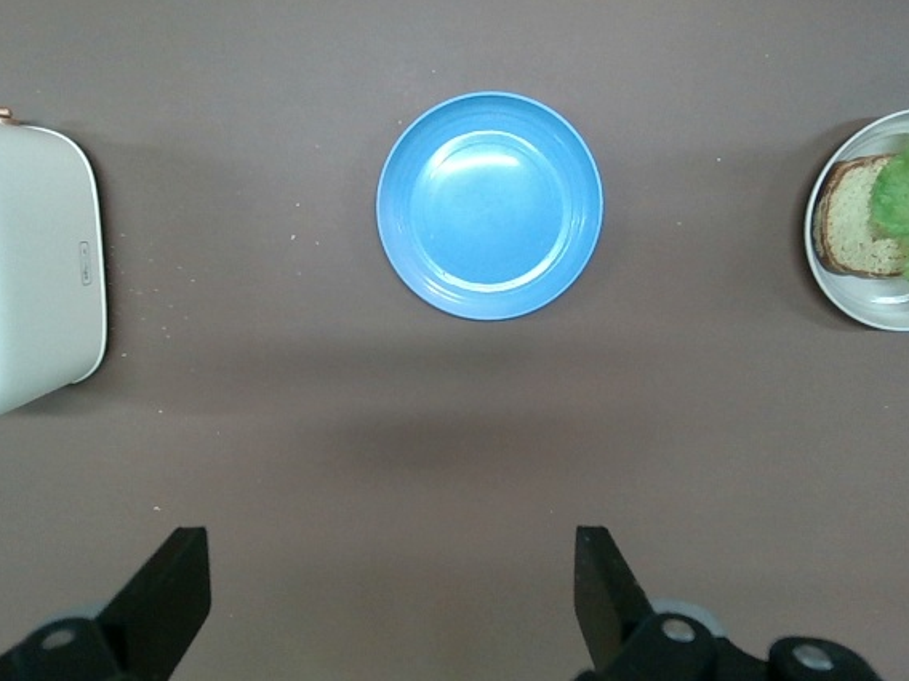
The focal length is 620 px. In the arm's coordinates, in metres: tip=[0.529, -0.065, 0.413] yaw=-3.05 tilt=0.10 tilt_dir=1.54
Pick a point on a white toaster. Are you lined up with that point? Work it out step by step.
White toaster: pixel (10, 277)
Spot straight below the gripper: (428, 289)
Offset right in the picture ~ -0.296 m
Offset up in the picture ~ 0.034 m
Picture right, in the arm's axes = (cos(yaw), sin(yaw)) = (cos(-3.05), sin(-3.05)) = (-0.996, -0.091)
Picture up, in the arm's axes = (-sin(yaw), cos(yaw)) = (0.091, -0.996)
Move = offset right * picture right + offset up * picture up = -0.296 * (-0.996, -0.091) + 0.034 * (0.091, -0.996) = (0.298, -0.007) m
Goal = tip + move = (0.529, -0.065) + (0.298, -0.007) = (0.827, -0.072) m
Distance to move = sqrt(0.298**2 + (-0.007)**2) = 0.298 m
Lined up (within 0.02 m)? 0.298 >= 0.02, so no
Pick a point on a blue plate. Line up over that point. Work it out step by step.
Blue plate: pixel (490, 189)
Spot straight below the gripper: (428, 289)
Offset right in the picture ~ 0.057 m
Offset up in the picture ~ 0.089 m
Picture right, in the arm's axes = (cos(yaw), sin(yaw)) = (cos(-3.05), sin(-3.05)) = (-0.996, -0.091)
Picture up, in the arm's axes = (-sin(yaw), cos(yaw)) = (0.091, -0.996)
Move = offset right * picture right + offset up * picture up = 0.057 * (-0.996, -0.091) + 0.089 * (0.091, -0.996) = (-0.049, -0.094) m
Goal = tip + move = (0.529, -0.065) + (-0.049, -0.094) = (0.480, -0.159) m
Distance to move = sqrt((-0.049)**2 + (-0.094)**2) = 0.106 m
Lined up to begin with (within 0.02 m)? 0.106 >= 0.02, so no
